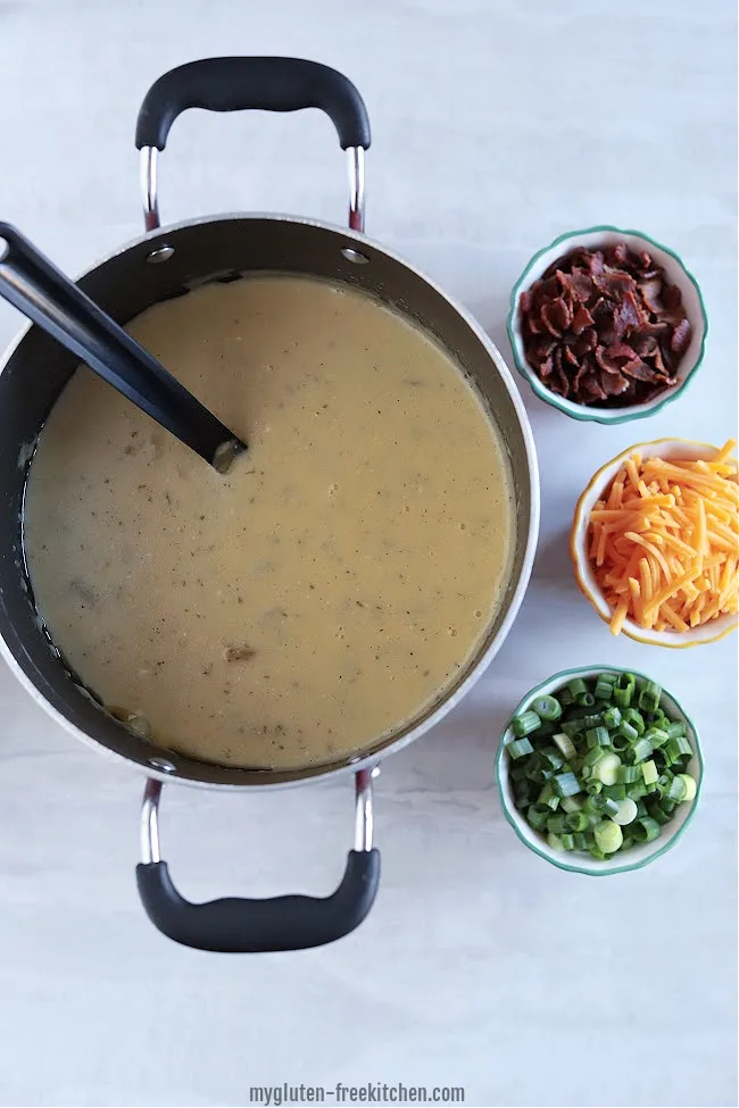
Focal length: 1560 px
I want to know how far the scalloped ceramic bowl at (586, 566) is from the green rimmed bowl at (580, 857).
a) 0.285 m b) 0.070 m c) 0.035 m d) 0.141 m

d) 0.141 m

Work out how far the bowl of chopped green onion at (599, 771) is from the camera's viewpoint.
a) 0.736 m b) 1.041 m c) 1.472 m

a) 0.736 m

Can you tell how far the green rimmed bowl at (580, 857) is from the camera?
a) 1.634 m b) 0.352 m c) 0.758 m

c) 0.758 m

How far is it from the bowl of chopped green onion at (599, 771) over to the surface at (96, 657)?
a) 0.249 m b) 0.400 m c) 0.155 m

a) 0.249 m

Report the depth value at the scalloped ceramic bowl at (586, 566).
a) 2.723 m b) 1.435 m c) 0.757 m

c) 0.757 m

